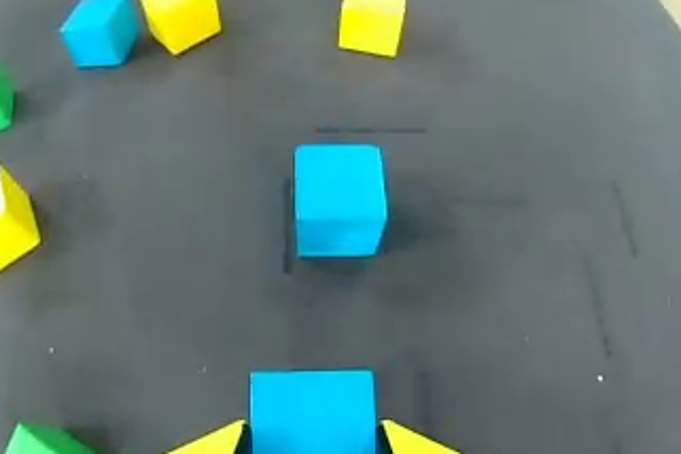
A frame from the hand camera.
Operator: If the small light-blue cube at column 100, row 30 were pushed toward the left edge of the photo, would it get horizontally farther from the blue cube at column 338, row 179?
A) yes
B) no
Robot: A
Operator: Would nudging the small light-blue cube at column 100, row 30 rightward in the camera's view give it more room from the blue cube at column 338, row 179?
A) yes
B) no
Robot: B
